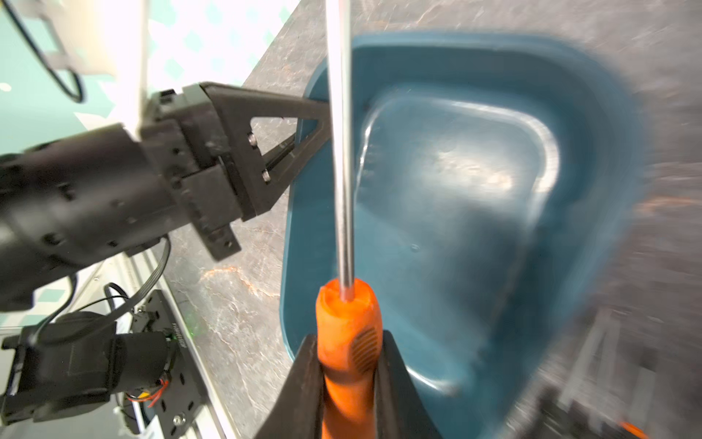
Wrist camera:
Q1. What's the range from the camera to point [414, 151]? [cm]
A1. 19.3 centimeters.

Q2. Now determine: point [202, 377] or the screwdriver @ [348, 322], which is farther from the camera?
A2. Point [202, 377].

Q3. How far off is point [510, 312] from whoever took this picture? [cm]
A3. 16.0 centimeters.

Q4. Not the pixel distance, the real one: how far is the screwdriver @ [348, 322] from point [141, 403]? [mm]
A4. 453 millimeters.

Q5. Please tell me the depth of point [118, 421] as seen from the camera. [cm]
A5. 35.2 centimeters.

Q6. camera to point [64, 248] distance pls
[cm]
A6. 11.5 centimeters.

